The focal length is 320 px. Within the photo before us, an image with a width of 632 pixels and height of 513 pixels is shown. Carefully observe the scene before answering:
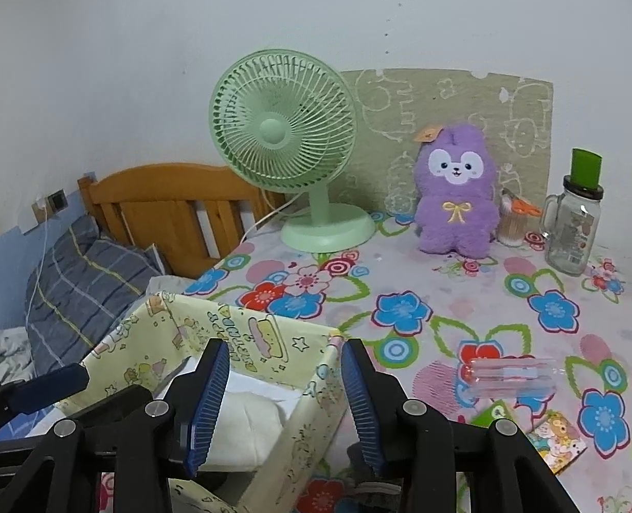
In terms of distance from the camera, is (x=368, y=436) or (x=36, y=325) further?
(x=36, y=325)

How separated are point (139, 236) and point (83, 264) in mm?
239

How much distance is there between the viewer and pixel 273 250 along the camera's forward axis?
545mm

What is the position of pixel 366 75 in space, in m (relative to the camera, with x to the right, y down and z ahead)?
(0.099, -0.330, 0.508)

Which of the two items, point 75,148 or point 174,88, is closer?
point 174,88

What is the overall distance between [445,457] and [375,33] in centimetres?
60.1

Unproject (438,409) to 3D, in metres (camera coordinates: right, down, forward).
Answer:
(0.116, 0.138, 0.252)

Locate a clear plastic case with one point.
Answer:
(513, 378)

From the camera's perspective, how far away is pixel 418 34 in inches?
16.81

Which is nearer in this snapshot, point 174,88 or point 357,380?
point 357,380

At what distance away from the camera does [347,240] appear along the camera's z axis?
523 millimetres

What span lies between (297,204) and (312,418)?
58.0 cm

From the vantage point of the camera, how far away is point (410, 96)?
1.631 ft

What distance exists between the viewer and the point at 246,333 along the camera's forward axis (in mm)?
262

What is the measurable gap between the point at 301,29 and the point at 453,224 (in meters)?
0.453

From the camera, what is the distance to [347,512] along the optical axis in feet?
0.592

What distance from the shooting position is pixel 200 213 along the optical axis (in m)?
0.855

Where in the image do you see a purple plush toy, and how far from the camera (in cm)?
[456, 198], 43.7 cm

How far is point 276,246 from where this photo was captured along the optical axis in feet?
1.825
